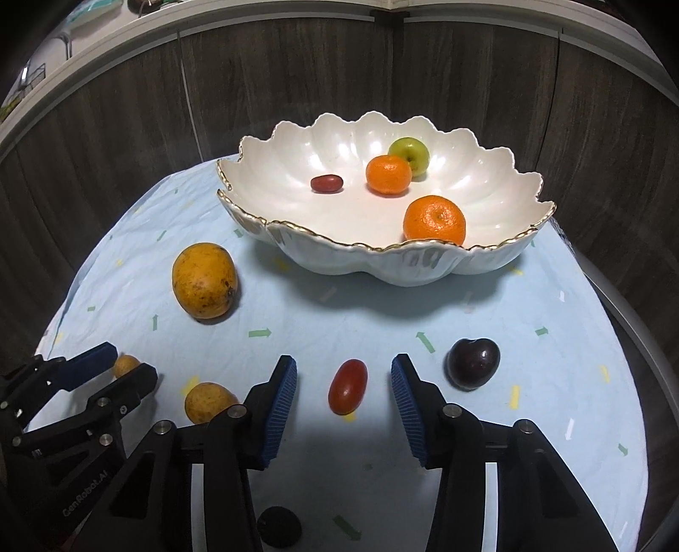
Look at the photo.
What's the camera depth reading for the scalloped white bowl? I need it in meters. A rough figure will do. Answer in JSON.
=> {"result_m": 0.21}
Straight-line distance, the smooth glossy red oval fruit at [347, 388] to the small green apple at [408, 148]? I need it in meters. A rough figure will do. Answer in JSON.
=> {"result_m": 0.24}
